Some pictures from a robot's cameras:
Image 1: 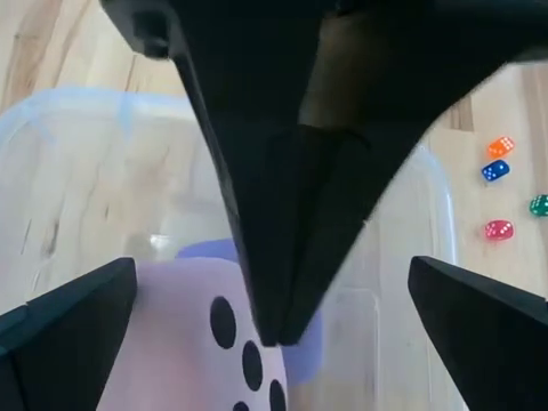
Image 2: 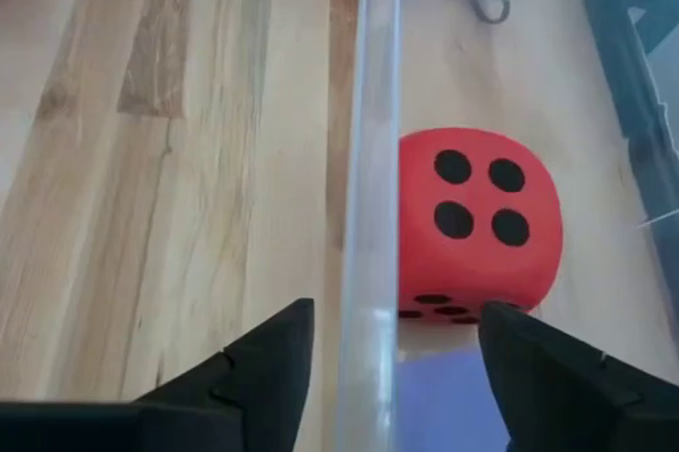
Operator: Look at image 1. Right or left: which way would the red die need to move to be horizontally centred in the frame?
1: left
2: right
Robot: 1: left
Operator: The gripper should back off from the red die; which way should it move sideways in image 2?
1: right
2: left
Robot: 2: left
